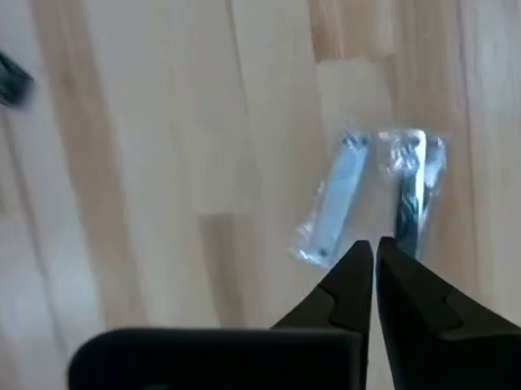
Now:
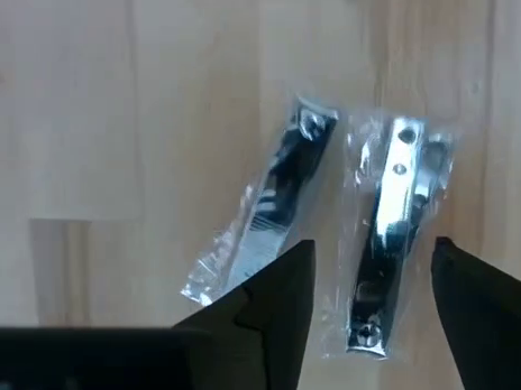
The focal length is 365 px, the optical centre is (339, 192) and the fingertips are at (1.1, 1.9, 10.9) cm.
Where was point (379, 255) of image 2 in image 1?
[407, 218]
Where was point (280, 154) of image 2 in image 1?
[336, 164]
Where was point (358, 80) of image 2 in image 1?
[381, 109]
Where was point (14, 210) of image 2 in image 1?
[186, 210]
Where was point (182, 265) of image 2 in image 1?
[287, 233]
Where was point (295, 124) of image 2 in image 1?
[345, 144]
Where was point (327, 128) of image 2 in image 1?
[364, 144]
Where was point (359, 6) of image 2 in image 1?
[377, 64]
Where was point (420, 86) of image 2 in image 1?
[421, 109]
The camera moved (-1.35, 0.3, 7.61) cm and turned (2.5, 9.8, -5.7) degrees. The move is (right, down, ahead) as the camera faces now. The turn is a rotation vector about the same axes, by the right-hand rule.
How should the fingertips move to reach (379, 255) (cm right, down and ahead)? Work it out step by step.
Match in image 1: (407, 218)
Lens distortion: small
With the camera's turn undone = (407, 218) rotated by (-2.5, -9.8, 5.7) degrees = (340, 237)
Parallax in x = 340 - 379 = -39 px
Pixels from centre = 340 - 339 = 1 px
Depth = (focal length · move right - pixels from centre · move ahead) / parallax = (365 · (-1.35) - 1 · 7.61) / (-39) = (-492.75 - 7.61) / (-39) = -500.36 / (-39) = 12.8 cm
Right of the camera = (x - centre x) · depth / focal length = (379 - 339) · 12.8 / 365 = 1.4 cm
Down from the camera = (y - centre y) · depth / focal length = (255 - 192) · 12.8 / 365 = 2.2 cm
From the fingertips = (right, down, depth) - fingertips = (1.4, 2.2, 12.8) - (1.1, 1.9, 10.9) = (0.3, 0.3, 1.9) cm
Between the fingers? no
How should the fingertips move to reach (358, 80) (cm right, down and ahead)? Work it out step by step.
Match in image 1: (381, 109)
Lens distortion: small
With the camera's turn undone = (381, 109) rotated by (-2.5, -9.8, 5.7) degrees = (325, 128)
Parallax in y = 128 - 80 = 48 px
Pixels from centre = 128 - 192 = -64 px
Depth = (focal length · move down - pixels from centre · move ahead) / parallax = (365 · 0.3 - (-64) · 7.61) / 48 = (109.5 - (-487.04)) / 48 = 596.54 / 48 = 12.4 cm
Right of the camera = (x - centre x) · depth / focal length = (358 - 339) · 12.4 / 365 = 0.6 cm
Down from the camera = (y - centre y) · depth / focal length = (80 - 192) · 12.4 / 365 = -3.8 cm
From the fingertips = (right, down, depth) - fingertips = (0.6, -3.8, 12.4) - (1.1, 1.9, 10.9) = (-0.5, -5.7, 1.5) cm
Between the fingers? no
